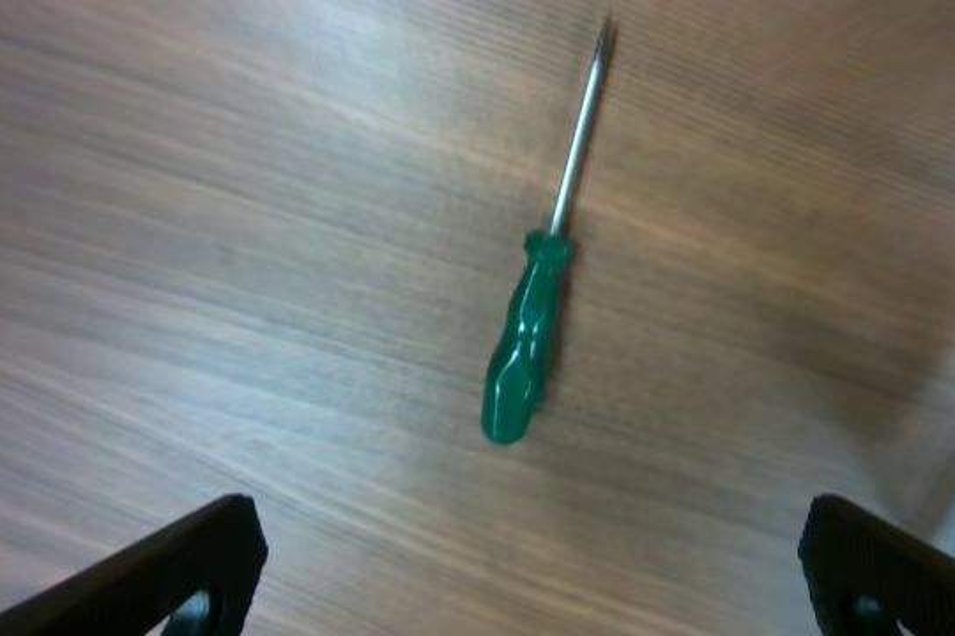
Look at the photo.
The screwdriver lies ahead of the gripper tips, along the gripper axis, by 8.8 cm.
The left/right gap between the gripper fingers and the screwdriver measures 0.5 cm left.
